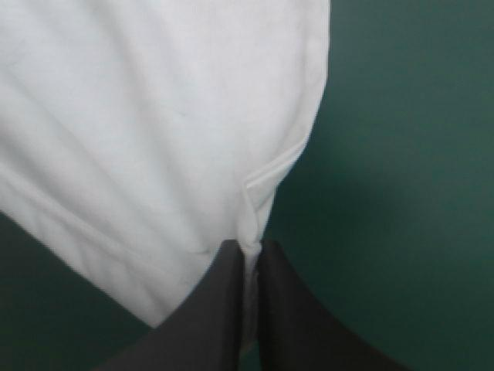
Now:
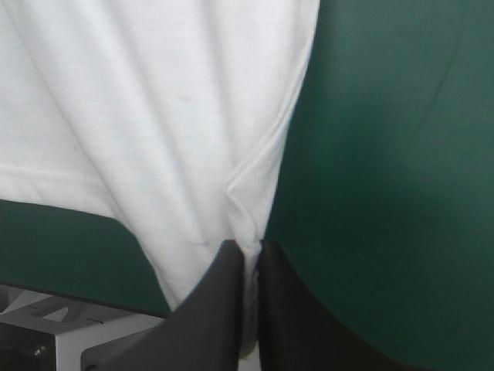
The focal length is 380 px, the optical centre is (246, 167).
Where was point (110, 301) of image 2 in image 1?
out of view
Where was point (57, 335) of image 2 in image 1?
out of view
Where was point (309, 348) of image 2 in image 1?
on the gripper
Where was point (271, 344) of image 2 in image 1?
on the gripper
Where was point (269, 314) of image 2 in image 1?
on the gripper
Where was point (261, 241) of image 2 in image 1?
on the gripper
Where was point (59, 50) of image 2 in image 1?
out of view
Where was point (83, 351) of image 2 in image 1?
out of view
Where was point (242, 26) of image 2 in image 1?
out of view
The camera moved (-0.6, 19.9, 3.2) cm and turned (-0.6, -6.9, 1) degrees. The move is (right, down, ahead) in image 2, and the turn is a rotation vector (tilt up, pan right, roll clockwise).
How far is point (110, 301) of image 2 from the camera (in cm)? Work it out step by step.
Same point in image 1: out of view, so can't triangulate
Depth by eye ≈ 21.8 cm
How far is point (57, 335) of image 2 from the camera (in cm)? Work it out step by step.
Same point in image 1: out of view, so can't triangulate
Depth by eye ≈ 33.8 cm
